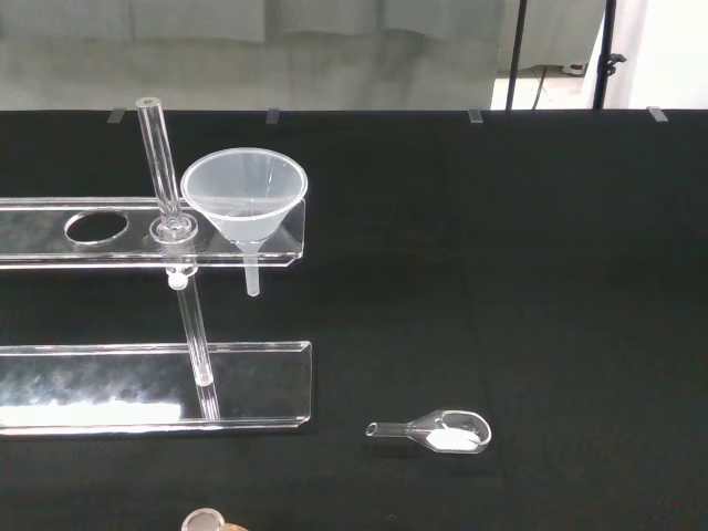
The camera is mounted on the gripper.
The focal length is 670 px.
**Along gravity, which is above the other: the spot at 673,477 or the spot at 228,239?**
It's the spot at 228,239.

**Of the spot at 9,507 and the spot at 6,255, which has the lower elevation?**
It's the spot at 9,507.

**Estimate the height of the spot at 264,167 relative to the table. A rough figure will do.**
Its height is 223mm.

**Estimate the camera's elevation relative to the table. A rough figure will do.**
The camera is at 498mm.

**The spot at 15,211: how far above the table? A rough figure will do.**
It's 189mm up.

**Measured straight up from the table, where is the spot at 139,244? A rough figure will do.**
Its height is 185mm.

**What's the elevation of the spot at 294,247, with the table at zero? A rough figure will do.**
It's 186mm up.

